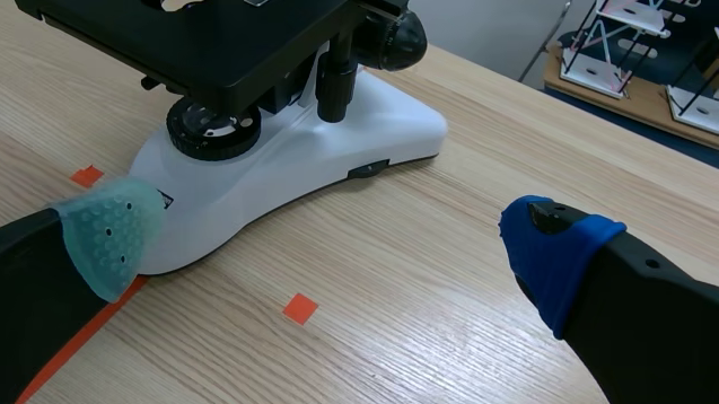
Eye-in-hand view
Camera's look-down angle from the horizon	52 degrees
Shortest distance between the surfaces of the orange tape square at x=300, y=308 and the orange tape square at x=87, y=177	19.7 cm
